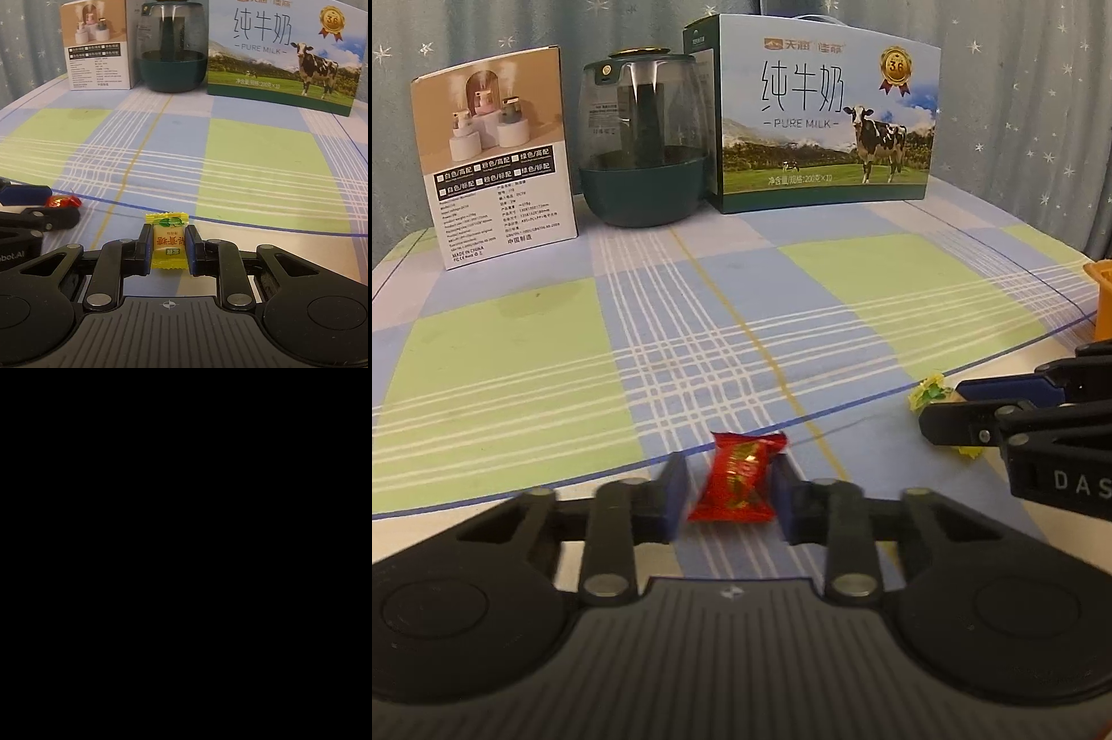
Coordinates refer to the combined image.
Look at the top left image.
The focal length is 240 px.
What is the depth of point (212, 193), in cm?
21.4
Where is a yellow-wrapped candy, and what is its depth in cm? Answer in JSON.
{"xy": [168, 246], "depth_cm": 13.0}
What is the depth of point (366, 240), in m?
0.157
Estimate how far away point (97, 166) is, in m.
0.250
